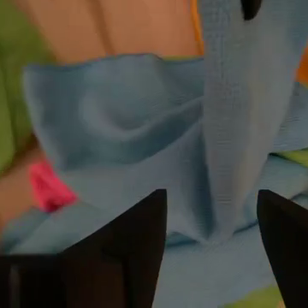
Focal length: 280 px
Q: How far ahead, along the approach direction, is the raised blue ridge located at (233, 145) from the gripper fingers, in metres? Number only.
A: 0.009
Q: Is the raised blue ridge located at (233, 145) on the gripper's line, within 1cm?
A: Nope.
